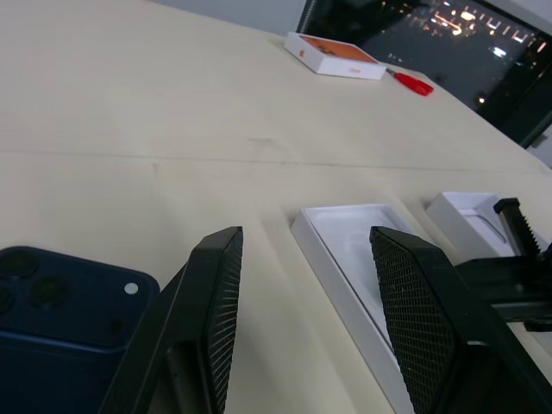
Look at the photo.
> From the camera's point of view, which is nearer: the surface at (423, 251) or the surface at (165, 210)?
The surface at (423, 251)
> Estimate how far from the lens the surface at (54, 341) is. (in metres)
0.135 m
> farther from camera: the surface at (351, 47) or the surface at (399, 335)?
The surface at (351, 47)
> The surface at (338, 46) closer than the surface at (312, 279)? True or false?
False
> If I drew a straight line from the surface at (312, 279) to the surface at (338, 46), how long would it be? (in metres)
0.521 m
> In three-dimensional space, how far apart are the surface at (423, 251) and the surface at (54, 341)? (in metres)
0.142 m
